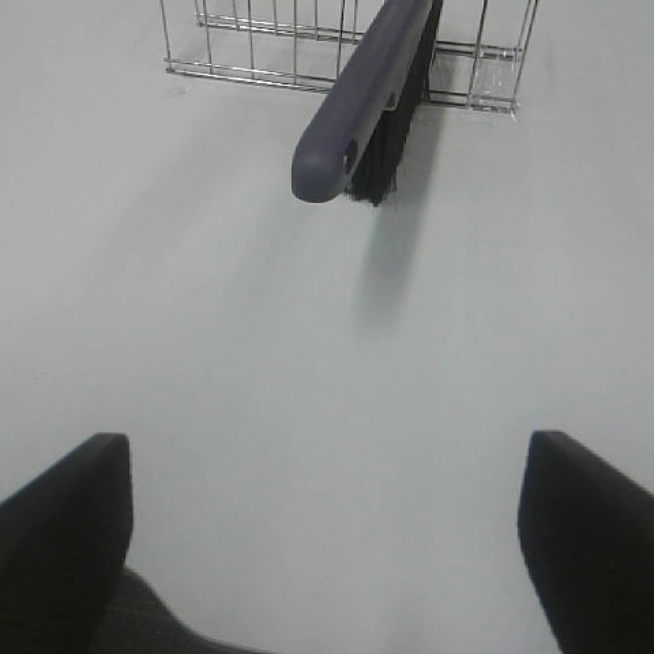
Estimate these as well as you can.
The forward distance from the fingertips along the tool axis to the brush located at (367, 96) is 275mm.
The alignment correction needed for the brush located at (367, 96) in the gripper frame is 27mm to the right and 46mm up.
